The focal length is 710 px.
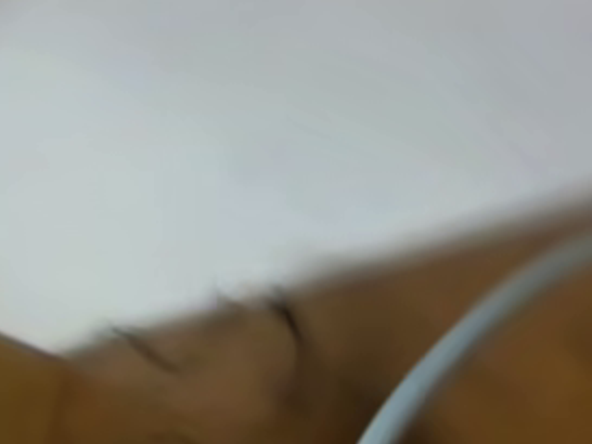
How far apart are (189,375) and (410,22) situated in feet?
1.760

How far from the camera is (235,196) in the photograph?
1.812ft

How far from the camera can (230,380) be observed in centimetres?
72.9

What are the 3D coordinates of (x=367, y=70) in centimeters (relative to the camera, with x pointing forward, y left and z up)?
(40.7, -4.0, 8.5)

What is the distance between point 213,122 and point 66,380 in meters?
0.678

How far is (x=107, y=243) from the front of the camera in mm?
680

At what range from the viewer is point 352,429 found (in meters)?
0.566

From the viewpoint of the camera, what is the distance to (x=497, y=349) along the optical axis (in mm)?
505

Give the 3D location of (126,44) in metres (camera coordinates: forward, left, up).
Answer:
(0.434, 0.103, 0.107)

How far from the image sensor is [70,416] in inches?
38.30

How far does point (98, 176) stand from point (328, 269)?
0.689 ft

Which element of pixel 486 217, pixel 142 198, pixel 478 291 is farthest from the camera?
pixel 142 198

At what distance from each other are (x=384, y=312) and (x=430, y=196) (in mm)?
152

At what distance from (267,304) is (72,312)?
29.2cm

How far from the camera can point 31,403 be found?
97.3 cm

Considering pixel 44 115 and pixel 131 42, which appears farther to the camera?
pixel 44 115

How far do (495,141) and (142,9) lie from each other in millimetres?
221

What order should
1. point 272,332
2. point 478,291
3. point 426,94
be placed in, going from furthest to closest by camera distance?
point 272,332 → point 478,291 → point 426,94

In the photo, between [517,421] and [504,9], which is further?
[517,421]

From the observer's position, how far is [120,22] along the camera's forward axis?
421 millimetres

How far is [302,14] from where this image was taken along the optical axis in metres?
0.382

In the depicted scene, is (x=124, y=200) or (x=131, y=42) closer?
(x=131, y=42)

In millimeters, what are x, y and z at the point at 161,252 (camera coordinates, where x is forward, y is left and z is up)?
(665, 128, -29)
